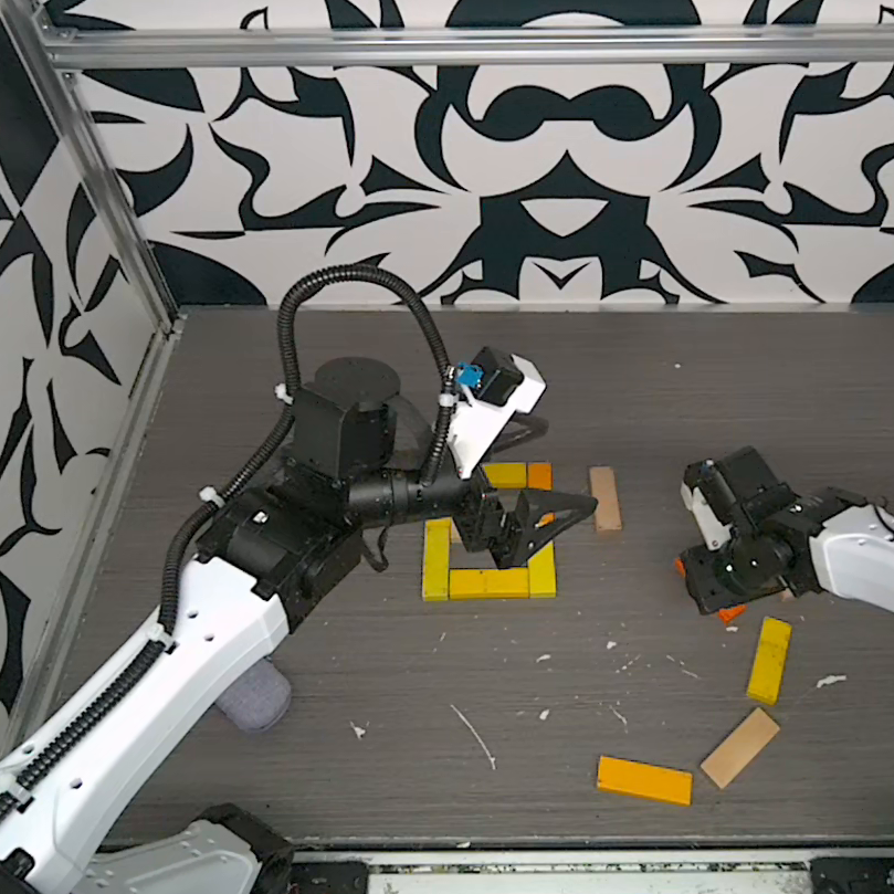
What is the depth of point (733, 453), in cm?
75.1
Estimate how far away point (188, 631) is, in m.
0.474
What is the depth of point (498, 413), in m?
0.591
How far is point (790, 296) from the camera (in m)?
1.271
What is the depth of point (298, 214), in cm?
114.2
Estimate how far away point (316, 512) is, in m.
0.564
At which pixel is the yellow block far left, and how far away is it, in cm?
(435, 569), 94.3 cm
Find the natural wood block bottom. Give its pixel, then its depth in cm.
(743, 746), 83.9 cm
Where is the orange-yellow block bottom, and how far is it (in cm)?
(641, 781), 82.0 cm
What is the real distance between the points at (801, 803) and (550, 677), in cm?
27.3
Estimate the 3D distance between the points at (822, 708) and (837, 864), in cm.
14.9
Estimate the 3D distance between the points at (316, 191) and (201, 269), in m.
0.224
